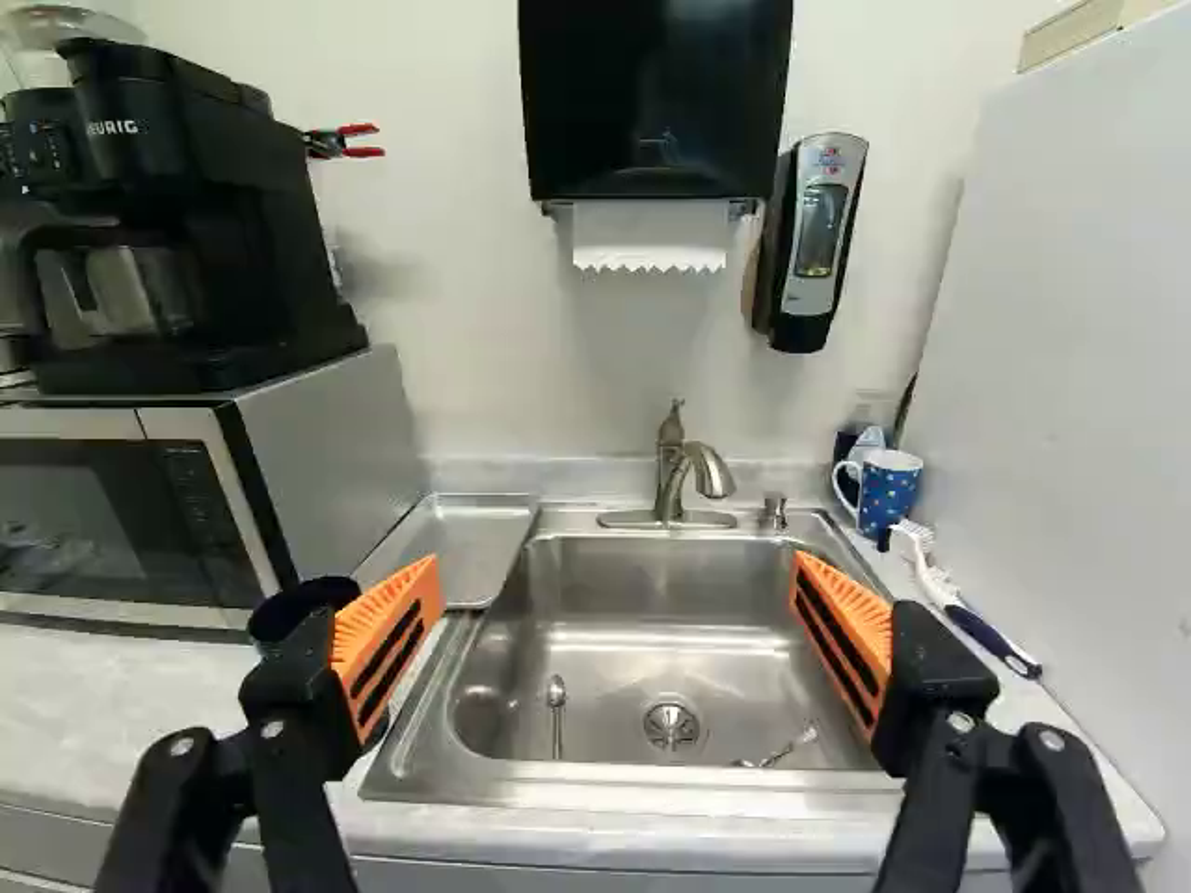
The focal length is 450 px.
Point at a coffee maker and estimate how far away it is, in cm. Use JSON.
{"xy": [175, 278], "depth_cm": 53.8}
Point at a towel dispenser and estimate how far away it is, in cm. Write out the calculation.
Pixel: (652, 97)
Edges: (523, 101), (782, 101)
Size in the image = 782 - 523 = 259 px
Physical size ≈ 28.8 cm
Distance = focal length × physical size / size in the image = 450 × 28.8 / 259 = 50.0 cm
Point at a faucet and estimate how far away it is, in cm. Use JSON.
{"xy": [709, 473], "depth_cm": 59.0}
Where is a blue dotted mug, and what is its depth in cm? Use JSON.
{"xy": [890, 473], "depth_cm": 73.5}
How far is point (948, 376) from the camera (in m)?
0.70
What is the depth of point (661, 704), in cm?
73.6
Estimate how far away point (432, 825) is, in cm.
39.0
